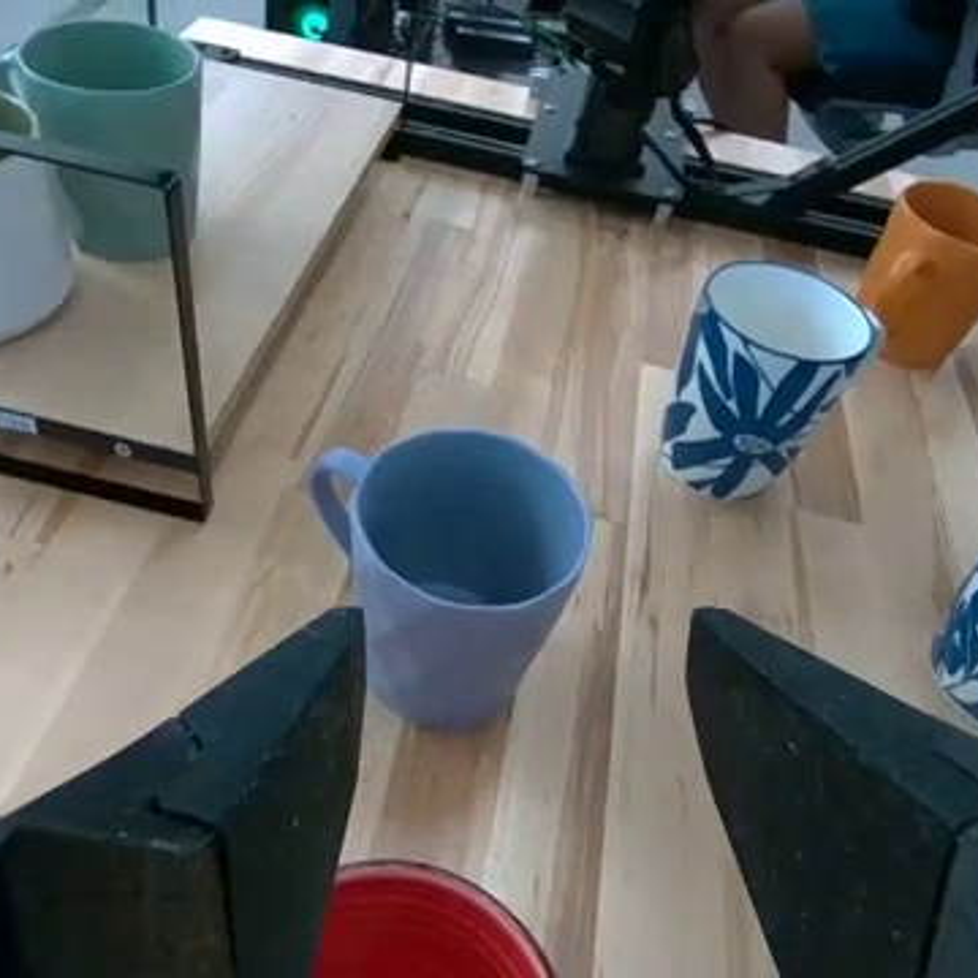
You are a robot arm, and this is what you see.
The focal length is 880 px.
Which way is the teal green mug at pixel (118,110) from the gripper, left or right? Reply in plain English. That's left.
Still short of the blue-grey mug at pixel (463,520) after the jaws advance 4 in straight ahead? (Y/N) Y.
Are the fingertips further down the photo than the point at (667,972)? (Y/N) N.
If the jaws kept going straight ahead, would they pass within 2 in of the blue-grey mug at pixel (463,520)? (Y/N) N.
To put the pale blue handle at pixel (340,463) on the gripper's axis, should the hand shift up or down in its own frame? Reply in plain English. It's down.
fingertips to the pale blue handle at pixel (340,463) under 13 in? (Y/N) Y.
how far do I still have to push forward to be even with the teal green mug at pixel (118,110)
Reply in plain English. Roughly 13.5 in.
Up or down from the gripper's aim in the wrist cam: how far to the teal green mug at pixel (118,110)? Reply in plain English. That's 3.4 in up, gripper frame.
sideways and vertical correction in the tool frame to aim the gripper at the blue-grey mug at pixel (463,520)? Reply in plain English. Go 0.4 in left and 3.2 in down.
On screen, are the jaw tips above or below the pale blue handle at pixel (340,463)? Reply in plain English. In the photo, the jaw tips are below the pale blue handle at pixel (340,463).
